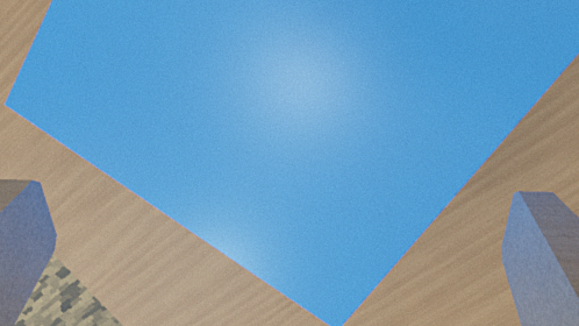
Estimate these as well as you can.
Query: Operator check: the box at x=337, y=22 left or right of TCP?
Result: right
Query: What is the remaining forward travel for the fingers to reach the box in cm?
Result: 12.0
